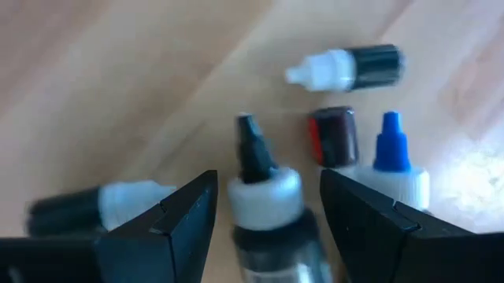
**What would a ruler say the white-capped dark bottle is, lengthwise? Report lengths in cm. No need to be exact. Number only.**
5

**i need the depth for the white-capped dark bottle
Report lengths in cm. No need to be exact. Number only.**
10

